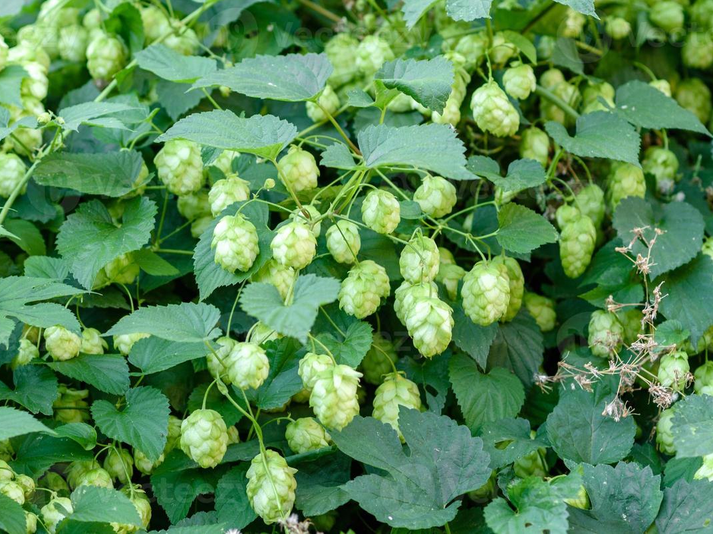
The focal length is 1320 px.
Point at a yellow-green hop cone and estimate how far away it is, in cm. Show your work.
Pixel: (271, 486)
Edge pixels: (267, 450), (274, 521)
Size in the image = √((274 − 267)² + (521 − 450)²) = 71 px
Physical size ≈ 3.9 cm
Distance from the camera = focal length × physical size / size in the image = 1320 × 3.9 / 71 = 72.5 cm
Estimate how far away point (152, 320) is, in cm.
71.8
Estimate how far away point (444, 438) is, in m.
0.737
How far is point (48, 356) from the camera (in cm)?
79.5
